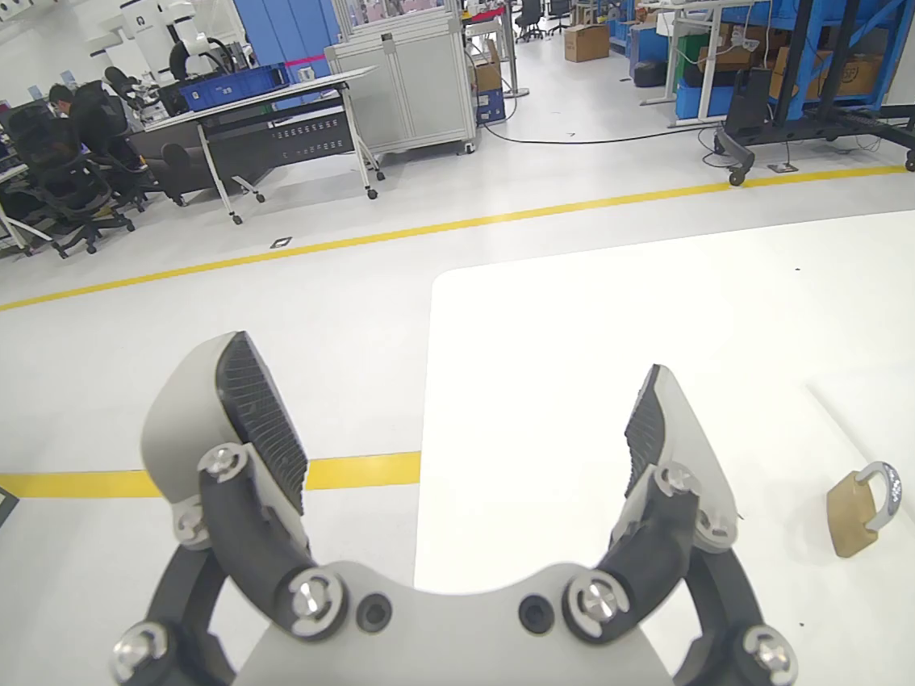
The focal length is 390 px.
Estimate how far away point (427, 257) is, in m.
1.87
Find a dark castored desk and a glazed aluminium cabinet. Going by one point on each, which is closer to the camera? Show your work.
Dark castored desk: pixel (282, 136), depth ≈ 239.2 cm
Glazed aluminium cabinet: pixel (410, 81), depth ≈ 265.1 cm
Depths: 239.2 < 265.1
Closer: dark castored desk
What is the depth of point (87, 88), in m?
2.71
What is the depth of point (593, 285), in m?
0.45
